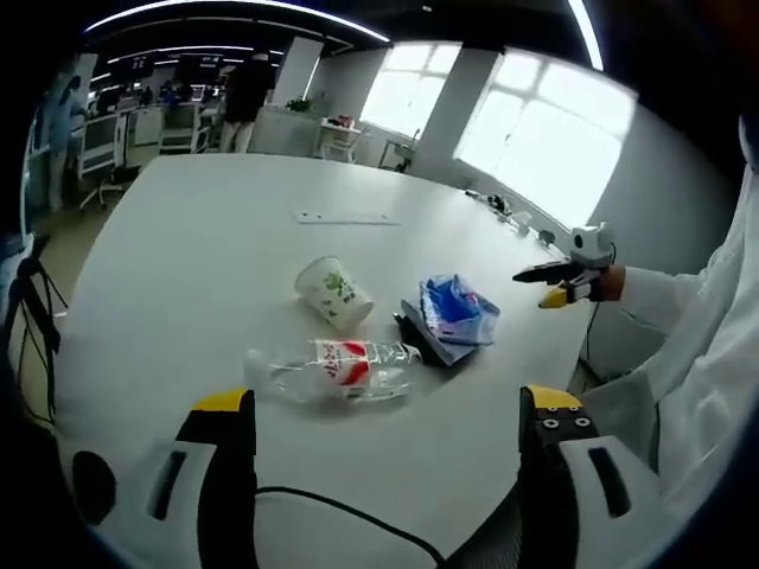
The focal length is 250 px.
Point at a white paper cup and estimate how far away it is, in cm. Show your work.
Location: (330, 291)
Endpoints: (317, 311), (351, 277)
Span in pixels = √((351 − 317)² + (311 − 277)²) = 48 px
Physical span ≈ 5.9 cm
Distance = focal length × physical span ÷ span in pixels = 250 × 5.9 ÷ 48 = 30.7 cm
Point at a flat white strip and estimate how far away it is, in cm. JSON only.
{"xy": [346, 219], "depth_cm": 57.4}
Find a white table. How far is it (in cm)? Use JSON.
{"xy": [191, 237], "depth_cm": 32.8}
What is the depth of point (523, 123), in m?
2.000
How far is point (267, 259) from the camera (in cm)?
36.5
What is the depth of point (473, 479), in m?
0.197
